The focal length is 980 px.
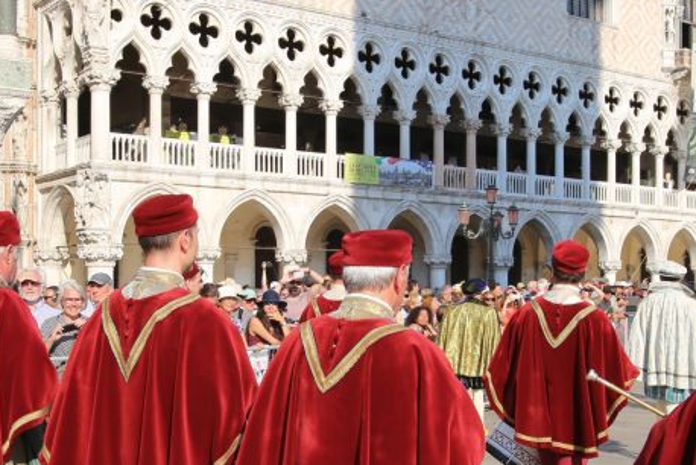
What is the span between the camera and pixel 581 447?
17.9ft

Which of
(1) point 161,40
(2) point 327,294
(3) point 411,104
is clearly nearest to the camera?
(2) point 327,294

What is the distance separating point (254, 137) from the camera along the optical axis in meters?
26.2

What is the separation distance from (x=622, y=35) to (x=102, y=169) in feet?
61.9

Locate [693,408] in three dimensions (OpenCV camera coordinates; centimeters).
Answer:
(83, 42, 235)

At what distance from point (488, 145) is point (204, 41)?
12.8 metres

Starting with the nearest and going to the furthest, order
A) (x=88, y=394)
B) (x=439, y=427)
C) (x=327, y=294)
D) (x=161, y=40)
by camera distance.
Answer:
1. (x=439, y=427)
2. (x=88, y=394)
3. (x=327, y=294)
4. (x=161, y=40)

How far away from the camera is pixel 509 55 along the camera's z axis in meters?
29.7

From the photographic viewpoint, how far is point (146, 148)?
2263cm

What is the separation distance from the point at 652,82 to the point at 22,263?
69.6 ft

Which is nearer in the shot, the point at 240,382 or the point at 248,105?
the point at 240,382

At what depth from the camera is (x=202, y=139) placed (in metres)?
23.4

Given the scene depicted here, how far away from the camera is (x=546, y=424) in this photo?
5.56 m

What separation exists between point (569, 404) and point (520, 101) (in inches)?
997

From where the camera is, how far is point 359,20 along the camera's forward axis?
86.4 ft

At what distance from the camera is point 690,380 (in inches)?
305

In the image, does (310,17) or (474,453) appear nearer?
(474,453)

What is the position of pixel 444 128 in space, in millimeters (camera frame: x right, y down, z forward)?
(2849, -3036, 29385)

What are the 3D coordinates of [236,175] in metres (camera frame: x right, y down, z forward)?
(-2.66, -1.33, 23.67)

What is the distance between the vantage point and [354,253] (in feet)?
9.66

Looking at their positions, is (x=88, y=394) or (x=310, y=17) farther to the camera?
(x=310, y=17)

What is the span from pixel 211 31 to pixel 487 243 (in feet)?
38.6

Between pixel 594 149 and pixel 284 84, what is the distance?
1463 cm
